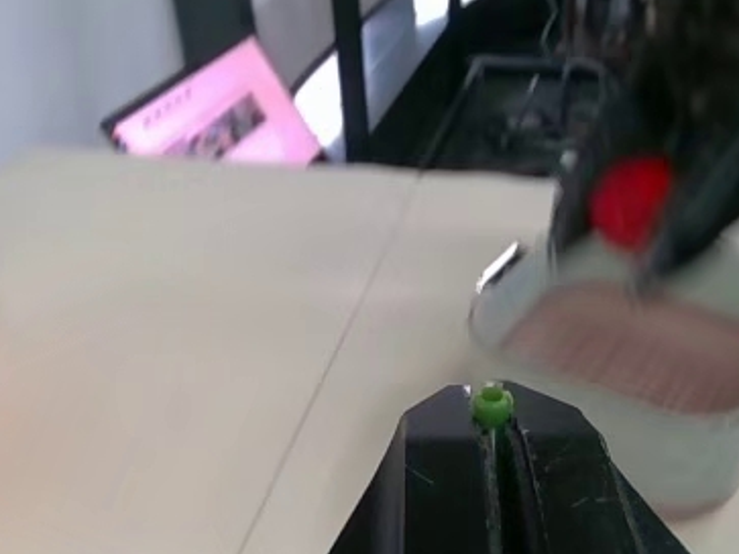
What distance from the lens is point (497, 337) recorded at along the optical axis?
1.386 feet

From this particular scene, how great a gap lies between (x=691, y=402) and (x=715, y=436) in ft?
0.27

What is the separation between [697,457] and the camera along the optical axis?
328 millimetres

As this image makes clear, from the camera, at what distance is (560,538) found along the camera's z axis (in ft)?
0.20

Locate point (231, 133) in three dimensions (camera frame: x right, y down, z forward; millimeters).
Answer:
(-171, -177, 1028)

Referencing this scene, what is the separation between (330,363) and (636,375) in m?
0.18

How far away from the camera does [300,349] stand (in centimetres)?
49.4

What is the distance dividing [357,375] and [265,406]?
5.6cm

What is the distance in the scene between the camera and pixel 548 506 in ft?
0.21

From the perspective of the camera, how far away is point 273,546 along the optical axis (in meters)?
0.37

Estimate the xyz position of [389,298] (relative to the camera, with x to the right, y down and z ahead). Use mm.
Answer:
(14, 15, 534)

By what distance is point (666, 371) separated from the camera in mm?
421

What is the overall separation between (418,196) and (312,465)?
0.975 ft

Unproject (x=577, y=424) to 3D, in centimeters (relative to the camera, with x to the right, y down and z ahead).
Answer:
(2.0, 1.4, 7.7)

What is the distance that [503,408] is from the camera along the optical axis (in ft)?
0.26

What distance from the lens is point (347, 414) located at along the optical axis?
443mm

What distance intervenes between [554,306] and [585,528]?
408 mm

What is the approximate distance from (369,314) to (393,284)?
38 mm
